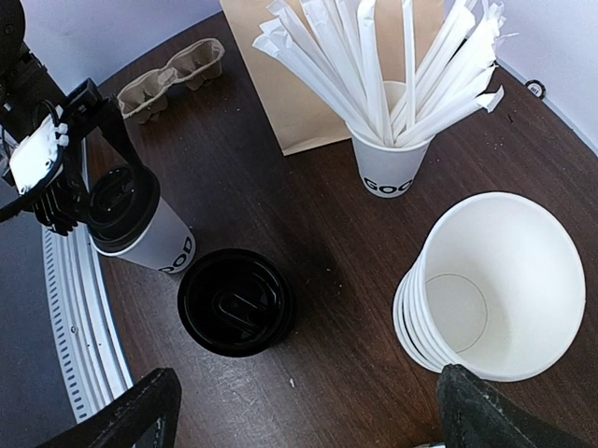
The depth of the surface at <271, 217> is 37.1 centimeters.
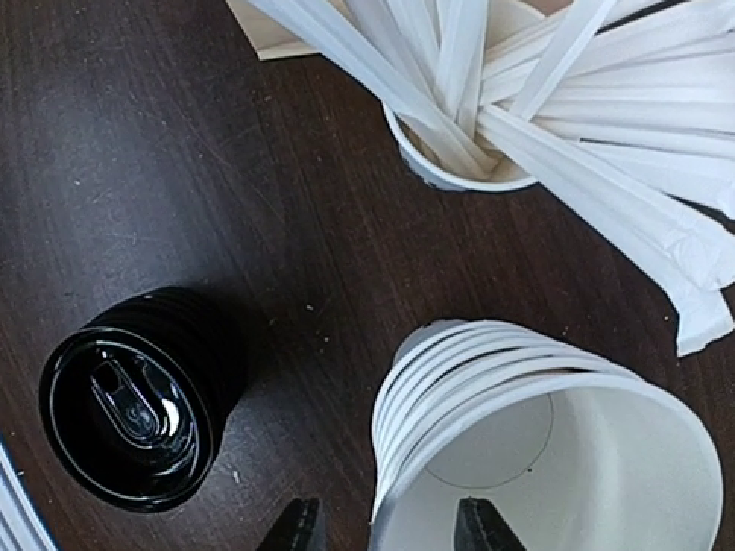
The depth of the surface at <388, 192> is 30.8 centimeters.
